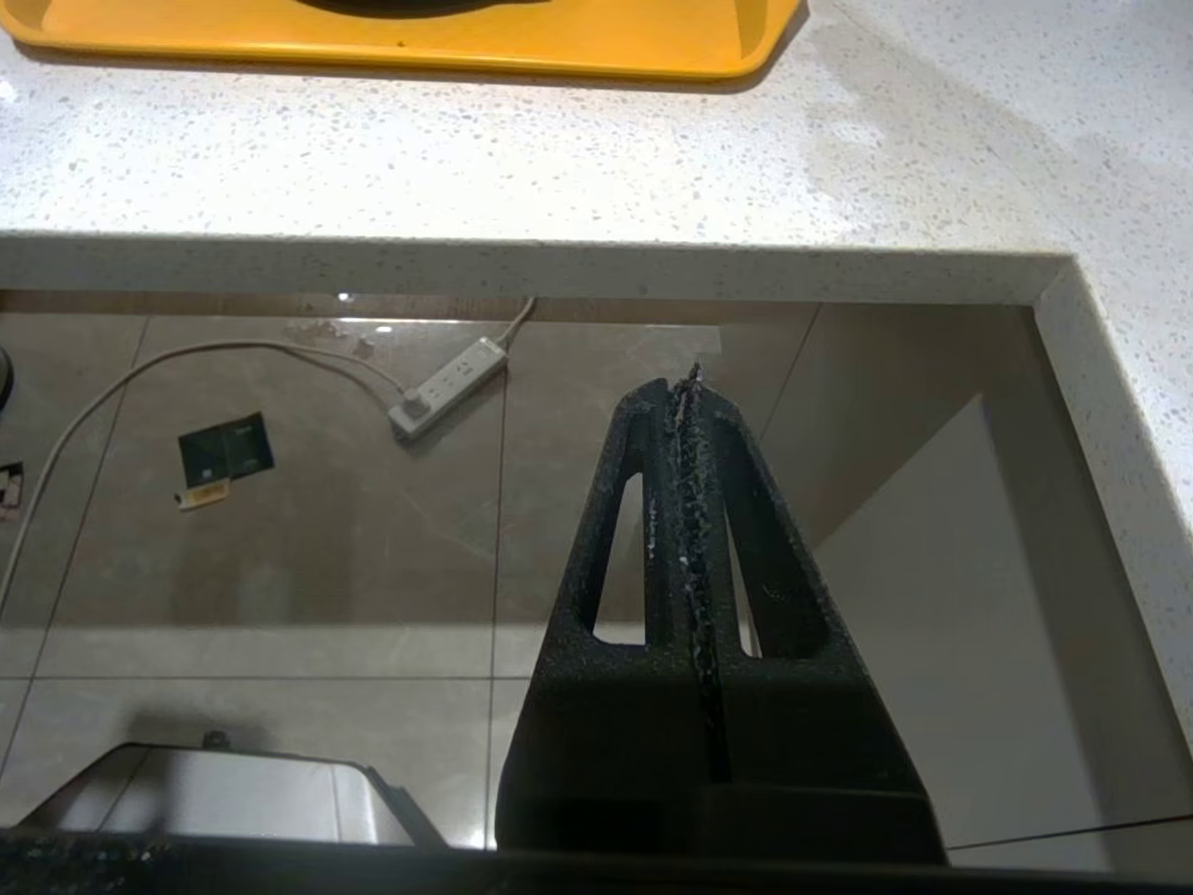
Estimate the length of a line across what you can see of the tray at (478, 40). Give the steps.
True size ≈ 36.6 cm
Edge pixels: (18, 40), (777, 40)
Size in pixels = 777 − 18 = 759 px
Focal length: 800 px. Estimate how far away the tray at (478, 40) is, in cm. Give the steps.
Distance from the camera = focal length × true size / size in pixels = 800 × 36.6 / 759 = 38.6 cm
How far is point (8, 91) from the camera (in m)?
0.378
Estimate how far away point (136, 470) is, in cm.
120.4
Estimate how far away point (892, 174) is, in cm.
38.1
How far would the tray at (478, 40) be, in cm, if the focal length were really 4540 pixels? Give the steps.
Distance from the camera = focal length × true size / size in pixels = 4540 × 36.6 / 759 = 218.9 cm
